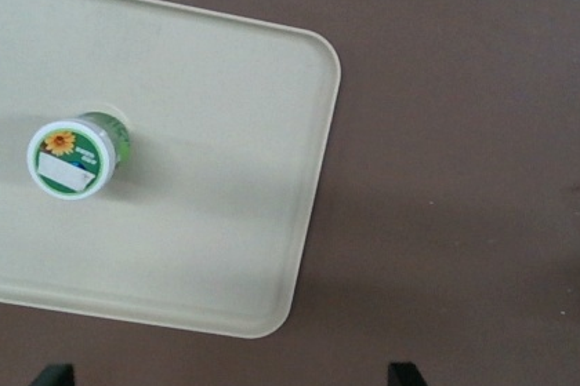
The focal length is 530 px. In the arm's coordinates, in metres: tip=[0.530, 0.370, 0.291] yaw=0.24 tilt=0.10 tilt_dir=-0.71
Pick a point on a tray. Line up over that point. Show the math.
Tray: pixel (220, 196)
Going straight down, the gripper lands at: (235, 173)
Offset right in the picture: about -0.014 m
Offset up in the picture: about -0.020 m
Picture right, in the arm's axes = (cos(yaw), sin(yaw)) = (cos(0.24), sin(0.24)) = (0.971, 0.238)
Picture up, in the arm's axes = (-sin(yaw), cos(yaw)) = (-0.238, 0.971)
Move = offset right * picture right + offset up * picture up = -0.014 * (0.971, 0.238) + (-0.020) * (-0.238, 0.971) = (-0.009, -0.023) m
Goal = tip + move = (0.530, 0.370) + (-0.009, -0.023) = (0.521, 0.347) m
Length of the move = sqrt((-0.009)^2 + (-0.023)^2) = 0.025 m
Lined up before moving (within 0.02 m)? 0.025 >= 0.02, so no
